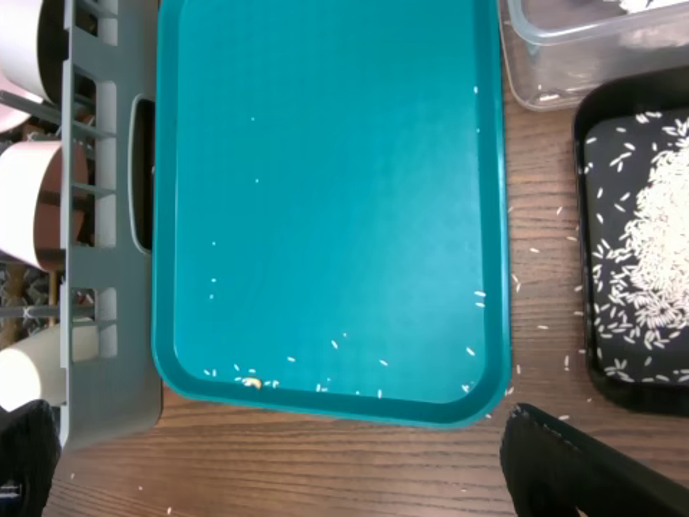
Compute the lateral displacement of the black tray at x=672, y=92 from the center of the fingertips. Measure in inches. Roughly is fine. 9 in right
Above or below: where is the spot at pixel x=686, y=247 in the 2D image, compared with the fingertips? above
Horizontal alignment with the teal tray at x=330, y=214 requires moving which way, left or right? right
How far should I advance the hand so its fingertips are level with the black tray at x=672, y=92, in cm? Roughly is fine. ~21 cm
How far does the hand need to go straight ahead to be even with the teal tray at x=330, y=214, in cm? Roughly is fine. ~29 cm
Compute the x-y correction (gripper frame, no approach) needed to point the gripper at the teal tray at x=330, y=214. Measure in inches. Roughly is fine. 2 in right; 2 in down
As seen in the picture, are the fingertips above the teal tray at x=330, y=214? no
